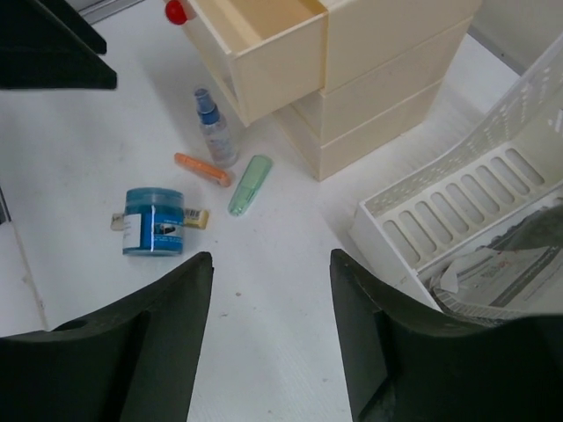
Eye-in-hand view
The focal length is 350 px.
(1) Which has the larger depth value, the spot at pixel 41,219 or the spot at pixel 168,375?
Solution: The spot at pixel 41,219
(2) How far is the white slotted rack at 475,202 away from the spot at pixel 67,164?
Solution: 53.9 centimeters
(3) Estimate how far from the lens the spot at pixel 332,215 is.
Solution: 42.5 centimeters
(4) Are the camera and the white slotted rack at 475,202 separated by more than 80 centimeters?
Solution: No
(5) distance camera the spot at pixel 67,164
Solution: 48.0 centimeters
